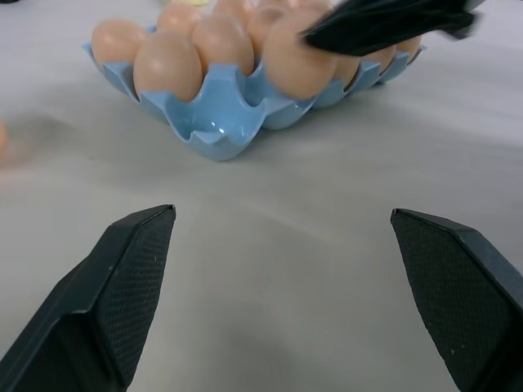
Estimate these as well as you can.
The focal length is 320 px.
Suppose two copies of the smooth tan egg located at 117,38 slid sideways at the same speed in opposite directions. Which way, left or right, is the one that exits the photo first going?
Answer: Left.
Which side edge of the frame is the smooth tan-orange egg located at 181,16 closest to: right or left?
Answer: Left.
